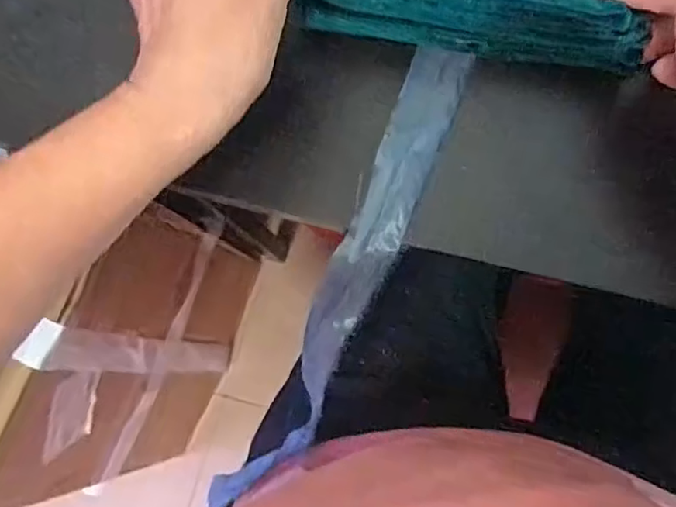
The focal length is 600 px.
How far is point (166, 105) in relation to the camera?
0.265 meters

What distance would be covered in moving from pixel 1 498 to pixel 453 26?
61.2 centimetres

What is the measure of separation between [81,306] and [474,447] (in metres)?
0.436

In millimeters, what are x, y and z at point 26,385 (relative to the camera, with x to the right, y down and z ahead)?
(-285, 122, 611)

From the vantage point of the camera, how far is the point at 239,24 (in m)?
0.258

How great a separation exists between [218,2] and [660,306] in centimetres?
42.0

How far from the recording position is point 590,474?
0.352m

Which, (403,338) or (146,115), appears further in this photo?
(403,338)

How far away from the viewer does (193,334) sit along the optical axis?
3.172 feet

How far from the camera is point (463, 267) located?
498 millimetres

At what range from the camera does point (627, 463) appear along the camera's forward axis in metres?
0.490

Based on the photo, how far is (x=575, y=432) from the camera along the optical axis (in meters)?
0.525

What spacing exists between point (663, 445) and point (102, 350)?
580mm

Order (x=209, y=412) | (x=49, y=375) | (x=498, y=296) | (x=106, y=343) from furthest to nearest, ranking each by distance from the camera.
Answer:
1. (x=209, y=412)
2. (x=106, y=343)
3. (x=49, y=375)
4. (x=498, y=296)

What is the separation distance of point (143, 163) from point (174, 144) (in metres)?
0.015

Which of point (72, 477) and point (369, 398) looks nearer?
point (369, 398)

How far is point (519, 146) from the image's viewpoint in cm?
47.4

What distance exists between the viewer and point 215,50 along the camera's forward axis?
260 mm

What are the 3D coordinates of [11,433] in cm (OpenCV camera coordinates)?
(-29.7, 16.5, 61.1)

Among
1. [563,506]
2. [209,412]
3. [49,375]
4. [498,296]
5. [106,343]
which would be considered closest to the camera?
[563,506]

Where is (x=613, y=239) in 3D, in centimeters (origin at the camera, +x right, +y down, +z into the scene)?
(23.4, -1.2, 47.7)

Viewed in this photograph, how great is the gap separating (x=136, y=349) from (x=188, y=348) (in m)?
0.132
